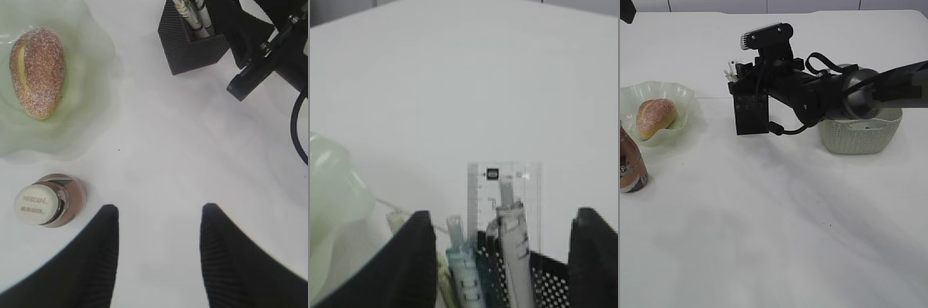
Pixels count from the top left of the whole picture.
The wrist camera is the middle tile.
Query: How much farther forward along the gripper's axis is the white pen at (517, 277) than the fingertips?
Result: About 2.6cm.
